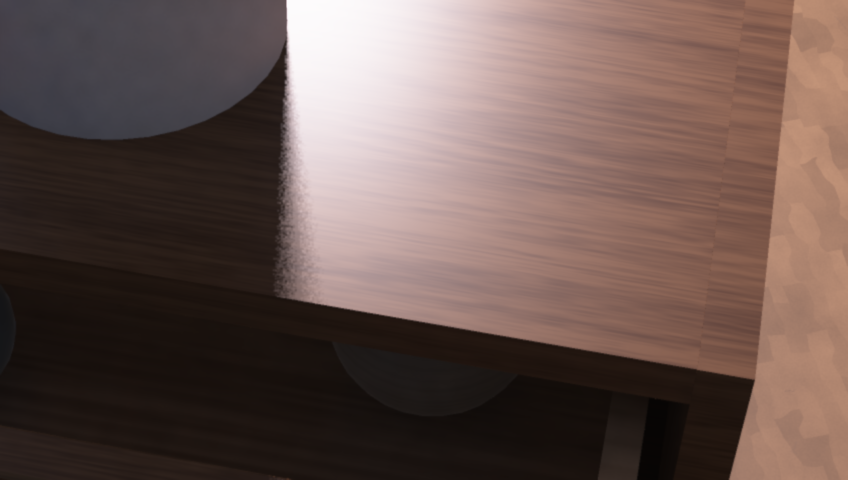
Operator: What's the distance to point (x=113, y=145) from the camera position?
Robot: 39.7 centimetres
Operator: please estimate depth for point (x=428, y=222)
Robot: 38.3 centimetres
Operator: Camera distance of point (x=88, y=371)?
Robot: 50.6 centimetres
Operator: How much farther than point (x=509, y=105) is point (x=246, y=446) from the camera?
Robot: 8.2 centimetres
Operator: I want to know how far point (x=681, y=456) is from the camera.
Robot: 37.9 centimetres
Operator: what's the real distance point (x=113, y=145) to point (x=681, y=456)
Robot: 13.9 centimetres
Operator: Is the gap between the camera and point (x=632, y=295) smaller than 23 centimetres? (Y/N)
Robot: N
